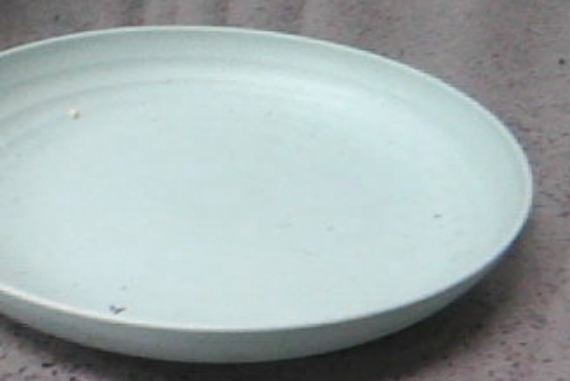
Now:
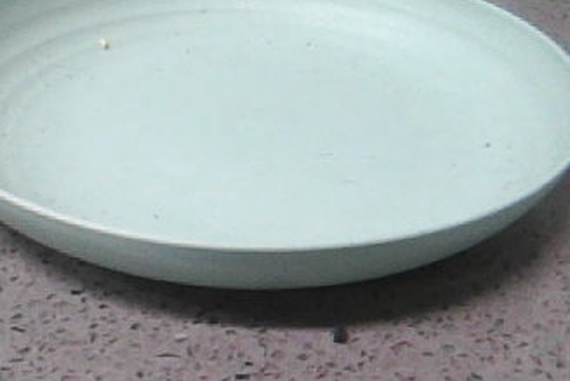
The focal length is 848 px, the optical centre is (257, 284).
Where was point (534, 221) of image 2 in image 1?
[481, 291]
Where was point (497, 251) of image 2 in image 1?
[447, 321]
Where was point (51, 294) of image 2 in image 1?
[23, 367]
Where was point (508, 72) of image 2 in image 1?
[457, 146]
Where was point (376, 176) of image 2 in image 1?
[333, 247]
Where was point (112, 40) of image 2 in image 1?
[82, 110]
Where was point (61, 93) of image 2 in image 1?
[33, 163]
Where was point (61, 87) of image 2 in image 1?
[33, 157]
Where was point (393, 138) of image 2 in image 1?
[350, 209]
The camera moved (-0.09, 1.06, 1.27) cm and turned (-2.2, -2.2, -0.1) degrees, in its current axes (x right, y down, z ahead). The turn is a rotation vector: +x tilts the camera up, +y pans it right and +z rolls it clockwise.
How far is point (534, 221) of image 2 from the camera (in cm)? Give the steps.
In image 1: (481, 291)
Lens distortion: small
Without the rotation = (481, 291) rotated by (2.2, 2.2, 0.1) degrees = (516, 259)
Shift in y = 259 - 221 = 38 px
Pixels from centre = 259 - 284 = -25 px
Depth = (focal length × move down - pixels from centre × move ahead) / shift = (848 × 1.06 - (-25) × 1.27) / 38 = (898.88 - (-31.75)) / 38 = 930.63 / 38 = 24.5 cm
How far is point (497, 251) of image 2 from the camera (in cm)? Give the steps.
In image 1: (447, 321)
Lens distortion: small
Without the rotation = (447, 321) rotated by (2.2, 2.2, 0.1) degrees = (481, 289)
Shift in y = 289 - 251 = 38 px
Pixels from centre = 289 - 284 = 5 px
Depth = (focal length × move down - pixels from centre × move ahead) / shift = (848 × 1.06 - 5 × 1.27) / 38 = (898.88 - 6.35) / 38 = 892.53 / 38 = 23.5 cm
